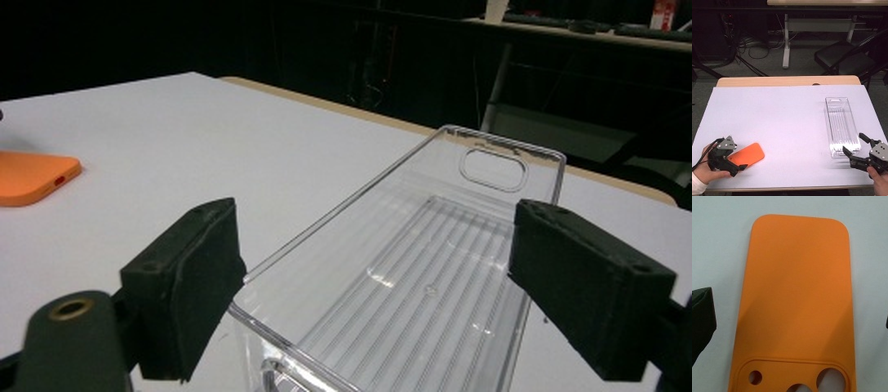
the case seen at [31, 178] range from camera: 30.7 cm
depth reading for the tray seen at [505, 147]: 30.1 cm
additional distance pixel [636, 147] beyond pixel [322, 300]: 39.8 cm
pixel [296, 22] distance from viewpoint: 154.7 cm
depth gap pixel [390, 33] vs pixel [444, 87]: 30.2 cm
depth reading for pixel [298, 33]: 157.6 cm
